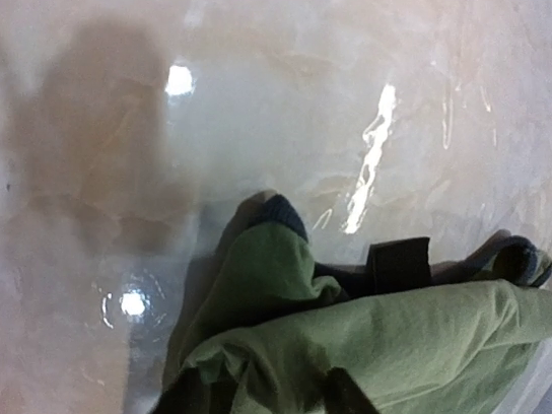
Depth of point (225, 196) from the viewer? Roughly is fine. 12 centimeters.
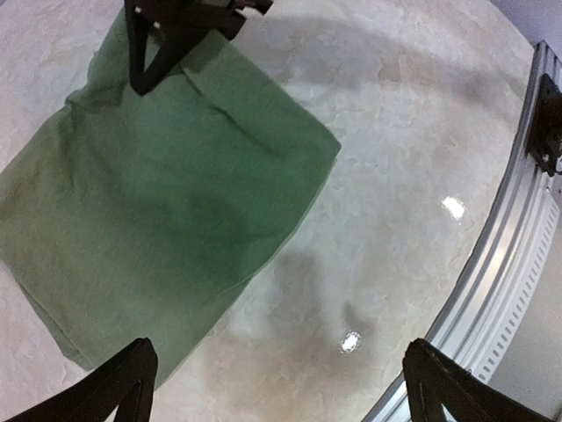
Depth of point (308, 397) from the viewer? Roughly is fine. 24 centimeters.
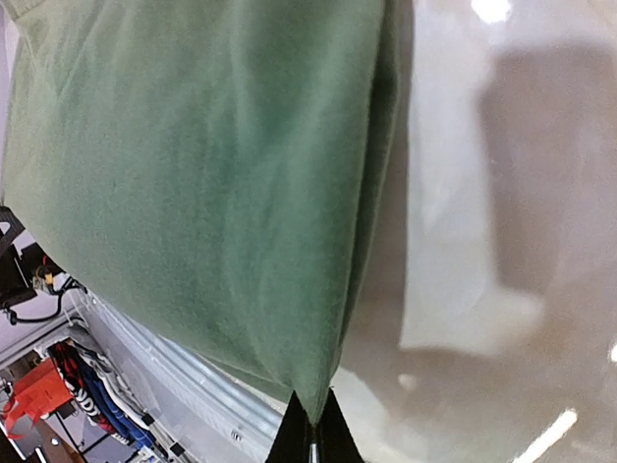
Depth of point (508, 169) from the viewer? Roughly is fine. 6 centimeters.
